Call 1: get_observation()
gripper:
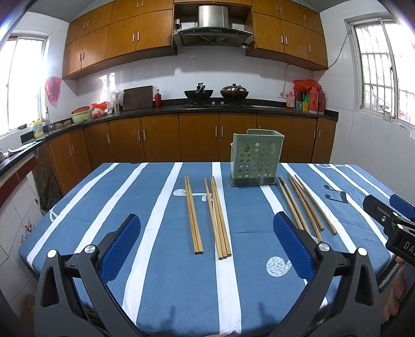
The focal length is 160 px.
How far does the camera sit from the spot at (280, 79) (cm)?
181.3 centimeters
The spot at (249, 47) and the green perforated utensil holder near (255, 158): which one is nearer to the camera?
The green perforated utensil holder near (255, 158)
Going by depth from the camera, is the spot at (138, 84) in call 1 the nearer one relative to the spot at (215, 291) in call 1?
No
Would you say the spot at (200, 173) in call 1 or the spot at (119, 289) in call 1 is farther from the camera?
The spot at (200, 173) in call 1
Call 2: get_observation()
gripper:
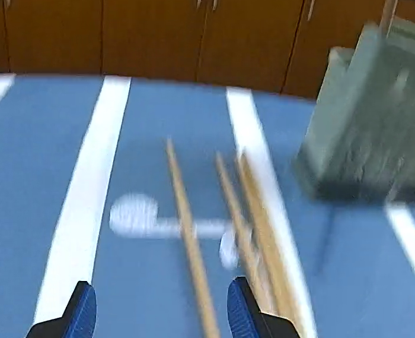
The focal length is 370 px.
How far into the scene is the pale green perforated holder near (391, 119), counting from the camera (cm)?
24.3 centimeters
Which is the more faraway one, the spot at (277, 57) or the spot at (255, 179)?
The spot at (277, 57)
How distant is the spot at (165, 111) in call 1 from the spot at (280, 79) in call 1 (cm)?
163.3 centimeters
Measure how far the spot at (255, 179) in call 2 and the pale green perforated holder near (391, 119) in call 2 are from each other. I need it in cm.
11.7 centimeters
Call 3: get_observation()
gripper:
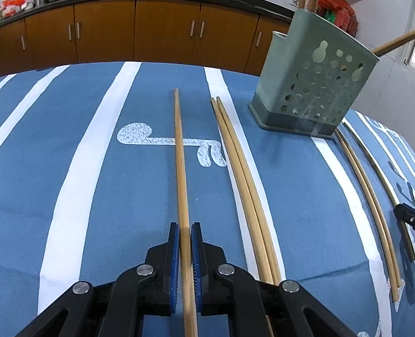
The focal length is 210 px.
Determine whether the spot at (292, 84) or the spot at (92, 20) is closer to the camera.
The spot at (292, 84)
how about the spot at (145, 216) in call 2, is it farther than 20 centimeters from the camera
Yes
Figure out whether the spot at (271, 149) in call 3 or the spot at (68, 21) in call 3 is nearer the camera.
The spot at (271, 149) in call 3
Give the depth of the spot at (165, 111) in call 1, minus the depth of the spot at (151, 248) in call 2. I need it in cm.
119.0 centimeters
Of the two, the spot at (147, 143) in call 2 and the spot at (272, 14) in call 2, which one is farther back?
The spot at (272, 14) in call 2
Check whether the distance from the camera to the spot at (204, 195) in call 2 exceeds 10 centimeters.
Yes
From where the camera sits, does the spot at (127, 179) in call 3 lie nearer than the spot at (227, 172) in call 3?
Yes
